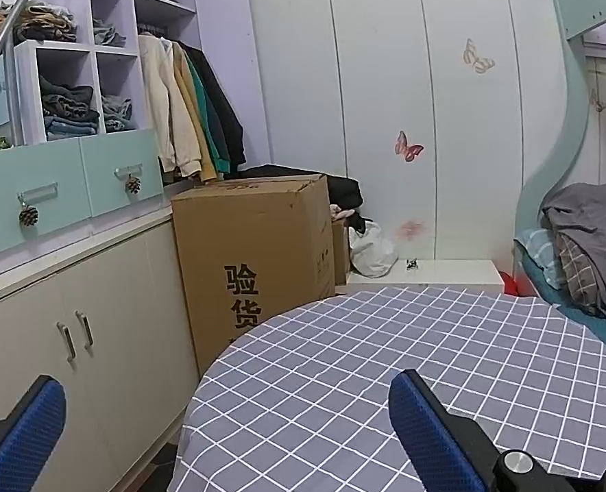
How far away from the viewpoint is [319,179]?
1.38 m

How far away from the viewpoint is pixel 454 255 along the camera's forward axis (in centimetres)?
185.0

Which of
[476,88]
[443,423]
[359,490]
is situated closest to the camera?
[443,423]

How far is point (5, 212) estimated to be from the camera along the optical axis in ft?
2.63

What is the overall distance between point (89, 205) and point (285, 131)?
1.02 metres

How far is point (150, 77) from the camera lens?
1.34m

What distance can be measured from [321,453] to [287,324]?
0.30m

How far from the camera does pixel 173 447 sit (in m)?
1.30

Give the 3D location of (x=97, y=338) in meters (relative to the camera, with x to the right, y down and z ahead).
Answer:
(-0.527, 0.241, 0.984)

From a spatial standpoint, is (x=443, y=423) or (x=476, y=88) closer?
(x=443, y=423)

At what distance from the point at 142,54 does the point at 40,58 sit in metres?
0.45

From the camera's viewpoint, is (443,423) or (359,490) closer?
(443,423)

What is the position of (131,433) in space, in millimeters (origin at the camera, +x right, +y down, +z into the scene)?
(-495, 566, 1101)

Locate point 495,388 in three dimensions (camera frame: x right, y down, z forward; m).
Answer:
(0.234, 0.162, 0.444)

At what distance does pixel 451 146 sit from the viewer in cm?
172.6

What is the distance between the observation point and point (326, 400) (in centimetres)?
45.7

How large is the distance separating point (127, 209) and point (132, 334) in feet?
1.30

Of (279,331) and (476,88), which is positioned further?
(476,88)

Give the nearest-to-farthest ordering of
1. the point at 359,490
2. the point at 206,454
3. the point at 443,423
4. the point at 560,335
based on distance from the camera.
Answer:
the point at 443,423 → the point at 359,490 → the point at 206,454 → the point at 560,335

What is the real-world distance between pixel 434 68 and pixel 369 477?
1704 mm

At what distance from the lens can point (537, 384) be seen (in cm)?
43.7

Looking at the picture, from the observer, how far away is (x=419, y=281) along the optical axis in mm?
1622

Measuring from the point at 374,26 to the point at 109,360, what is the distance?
164.6 cm
